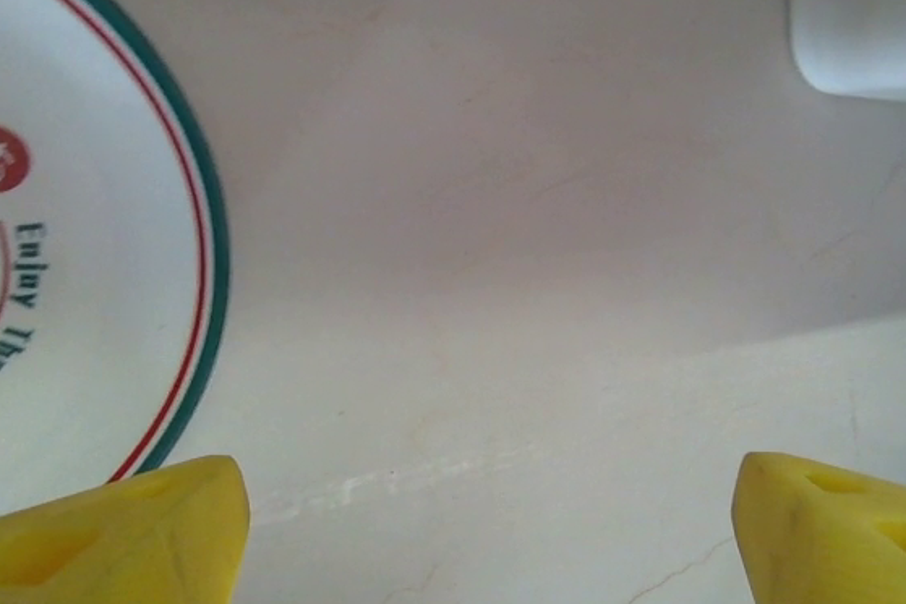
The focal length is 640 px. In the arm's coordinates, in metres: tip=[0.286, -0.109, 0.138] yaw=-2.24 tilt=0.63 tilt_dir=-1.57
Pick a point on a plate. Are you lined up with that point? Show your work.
Plate: pixel (94, 250)
Going straight down, the gripper lands at: (296, 339)
Error right in the image ≈ -0.053 m
Error up in the image ≈ 0.031 m
Image right, in the arm's axes = (cos(yaw), sin(yaw)) = (cos(-2.24), sin(-2.24)) = (-0.620, -0.784)
Image up, in the arm's axes = (-sin(yaw), cos(yaw)) = (0.784, -0.620)
Move = error right × image right + error up × image up = -0.053 × (-0.620, -0.784) + 0.031 × (0.784, -0.620) = (0.057, 0.022) m
Goal = tip + move = (0.286, -0.109) + (0.057, 0.022) = (0.343, -0.087) m
Distance to move = √(0.057² + 0.022²) = 0.061 m
Lined up (within 0.02 m)? 0.061 ≥ 0.02, so no
